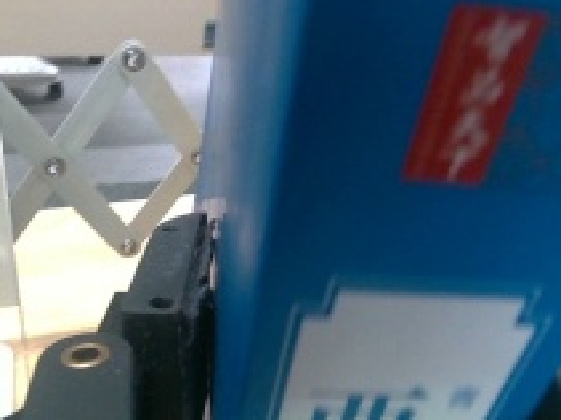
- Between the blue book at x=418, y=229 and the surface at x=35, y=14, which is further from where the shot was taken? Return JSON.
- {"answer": "surface at x=35, y=14"}
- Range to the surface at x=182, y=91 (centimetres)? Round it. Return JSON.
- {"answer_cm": 202}
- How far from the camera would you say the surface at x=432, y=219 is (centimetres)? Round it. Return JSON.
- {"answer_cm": 5}
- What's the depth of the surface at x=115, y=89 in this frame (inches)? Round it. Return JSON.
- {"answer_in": 10}
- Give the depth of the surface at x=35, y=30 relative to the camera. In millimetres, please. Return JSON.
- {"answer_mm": 1296}
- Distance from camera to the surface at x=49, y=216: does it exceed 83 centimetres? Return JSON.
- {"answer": false}
